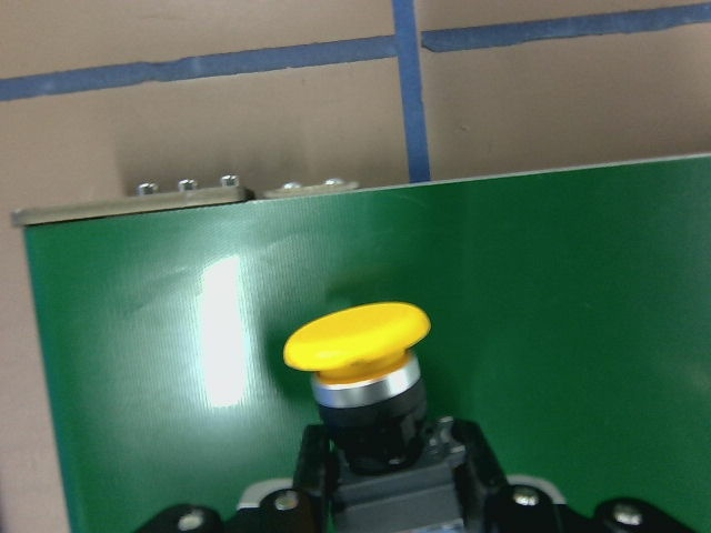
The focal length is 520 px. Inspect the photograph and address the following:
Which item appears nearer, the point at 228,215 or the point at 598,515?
the point at 598,515

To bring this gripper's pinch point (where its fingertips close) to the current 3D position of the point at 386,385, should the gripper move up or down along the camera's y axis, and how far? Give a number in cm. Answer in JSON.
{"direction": "up", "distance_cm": 2.6}

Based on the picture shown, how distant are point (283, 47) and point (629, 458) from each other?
222 millimetres

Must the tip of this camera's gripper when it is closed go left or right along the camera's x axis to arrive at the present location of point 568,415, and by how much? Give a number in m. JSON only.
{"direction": "right", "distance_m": 0.062}

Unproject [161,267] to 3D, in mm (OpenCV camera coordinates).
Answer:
(-67, -1, 175)

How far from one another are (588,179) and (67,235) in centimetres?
17.8

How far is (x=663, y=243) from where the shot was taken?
18.0 centimetres

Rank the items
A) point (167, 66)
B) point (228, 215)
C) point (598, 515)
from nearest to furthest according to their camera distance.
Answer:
point (598, 515) < point (228, 215) < point (167, 66)

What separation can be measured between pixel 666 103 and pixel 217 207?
21.5 cm

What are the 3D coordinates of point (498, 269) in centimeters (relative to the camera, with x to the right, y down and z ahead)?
(4.8, 0.0, 17.9)

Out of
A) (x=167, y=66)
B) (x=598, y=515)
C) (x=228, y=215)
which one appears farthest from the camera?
(x=167, y=66)

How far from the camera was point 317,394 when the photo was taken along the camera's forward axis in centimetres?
14.6

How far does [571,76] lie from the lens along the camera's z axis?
24.3 cm

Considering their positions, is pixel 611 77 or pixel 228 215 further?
pixel 611 77

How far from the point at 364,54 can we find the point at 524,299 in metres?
0.14

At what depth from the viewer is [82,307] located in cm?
17.5

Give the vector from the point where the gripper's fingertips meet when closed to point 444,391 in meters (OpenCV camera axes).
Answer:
(0.018, -0.014, 0.020)

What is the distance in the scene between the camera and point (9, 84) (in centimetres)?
23.7

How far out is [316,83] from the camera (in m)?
0.24

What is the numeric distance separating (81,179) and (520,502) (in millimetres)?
229

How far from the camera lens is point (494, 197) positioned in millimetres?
177

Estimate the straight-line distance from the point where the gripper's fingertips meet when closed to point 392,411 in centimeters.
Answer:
3.0

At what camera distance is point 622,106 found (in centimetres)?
24.4

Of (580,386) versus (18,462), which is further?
(18,462)

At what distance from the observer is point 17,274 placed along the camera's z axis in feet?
0.80

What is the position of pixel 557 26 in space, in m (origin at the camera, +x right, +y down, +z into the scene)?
(0.093, -0.114, 0.241)

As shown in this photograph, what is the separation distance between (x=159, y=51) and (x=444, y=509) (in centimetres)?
22.4
